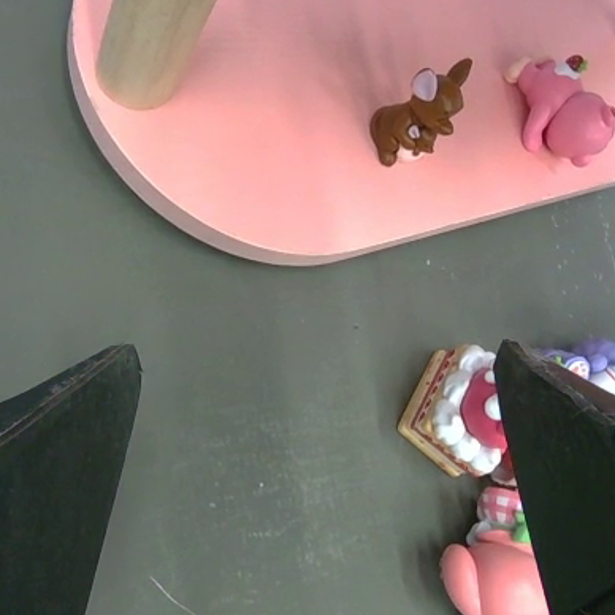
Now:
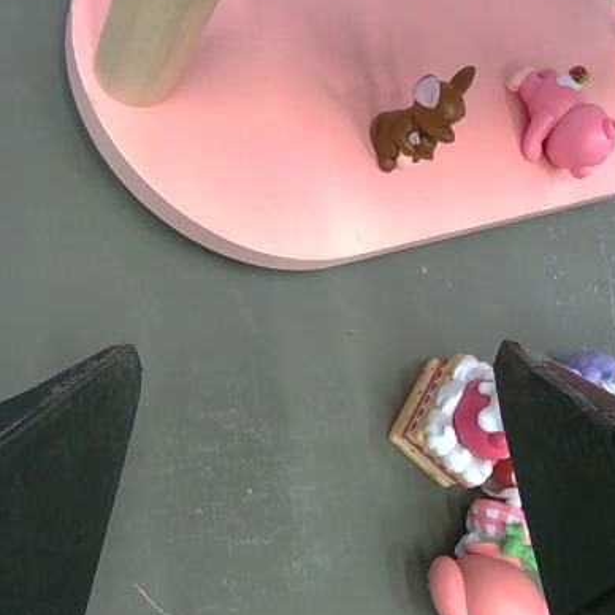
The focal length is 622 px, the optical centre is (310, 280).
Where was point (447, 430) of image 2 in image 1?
[455, 419]
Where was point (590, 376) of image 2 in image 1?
[596, 363]
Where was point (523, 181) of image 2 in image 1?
[524, 171]
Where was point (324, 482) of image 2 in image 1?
[334, 474]
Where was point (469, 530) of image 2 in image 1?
[480, 518]
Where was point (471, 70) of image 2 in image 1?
[468, 62]
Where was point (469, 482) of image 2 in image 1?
[479, 471]
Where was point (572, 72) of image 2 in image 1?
[570, 61]
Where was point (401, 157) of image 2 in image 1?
[402, 151]
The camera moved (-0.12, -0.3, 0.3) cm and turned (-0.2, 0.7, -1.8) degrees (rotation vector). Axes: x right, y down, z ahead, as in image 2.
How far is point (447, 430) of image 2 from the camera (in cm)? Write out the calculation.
Same point in image 1: (455, 419)
Lens distortion: small
Without the rotation = (455, 419) rotated by (0.2, -0.7, 1.8) degrees = (443, 421)
Shift in y = 421 - 430 = -9 px, too small to triangulate
Depth by eye ≈ 25.4 cm
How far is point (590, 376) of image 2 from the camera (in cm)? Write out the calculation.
Same point in image 1: (596, 363)
Lens distortion: small
Without the rotation = (596, 363) rotated by (0.2, -0.7, 1.8) degrees = (584, 369)
Shift in y = 369 - 376 = -7 px, too small to triangulate
Depth by eye ≈ 30.0 cm
